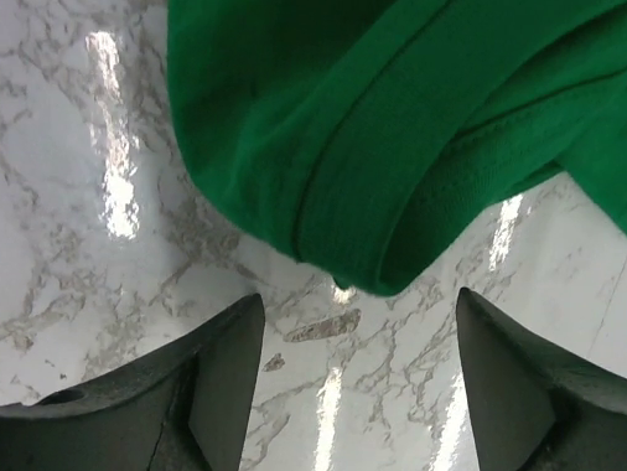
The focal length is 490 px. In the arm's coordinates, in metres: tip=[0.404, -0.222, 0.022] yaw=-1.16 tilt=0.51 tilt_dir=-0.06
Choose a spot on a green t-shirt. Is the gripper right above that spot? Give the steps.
Green t-shirt: at (368, 93)
Going straight down, the gripper lands at: (350, 290)
Error right in the image ≈ -0.005 m, ignoring height (the point only appears right of the landing spot because of the viewpoint)
Error up in the image ≈ 0.066 m
Image right, in the arm's axes = (cos(yaw), sin(yaw)) = (cos(-1.16), sin(-1.16)) = (0.399, -0.917)
Image up, in the arm's axes = (-sin(yaw), cos(yaw)) = (0.917, 0.399)
Move = error right × image right + error up × image up = -0.005 × (0.399, -0.917) + 0.066 × (0.917, 0.399) = (0.059, 0.031) m
Goal = tip + move = (0.404, -0.222) + (0.059, 0.031) = (0.463, -0.191) m
Distance to move = √(0.059² + 0.031²) = 0.067 m
Lined up (within 0.02 m)? 0.067 ≥ 0.02, so no
